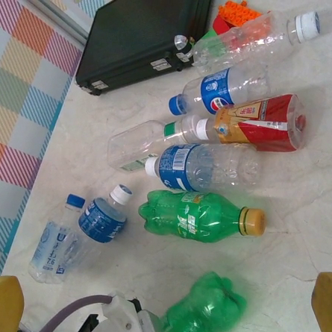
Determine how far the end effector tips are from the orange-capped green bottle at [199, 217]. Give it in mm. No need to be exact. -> 247 mm
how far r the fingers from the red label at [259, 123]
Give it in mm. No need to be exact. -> 274 mm
